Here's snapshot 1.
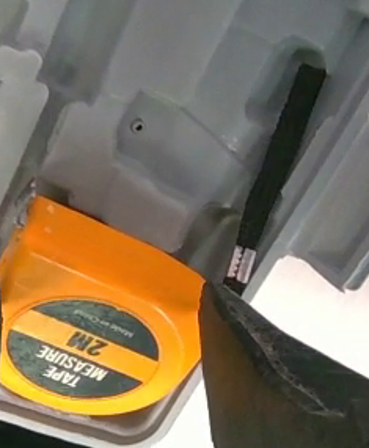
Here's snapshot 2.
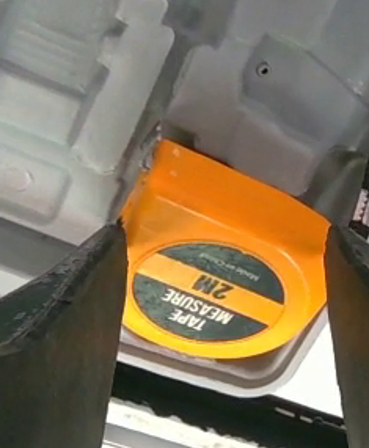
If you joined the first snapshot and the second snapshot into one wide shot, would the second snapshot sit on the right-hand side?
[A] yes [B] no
B
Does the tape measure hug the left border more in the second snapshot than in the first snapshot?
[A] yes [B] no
B
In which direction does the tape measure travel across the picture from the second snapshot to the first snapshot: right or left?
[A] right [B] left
B
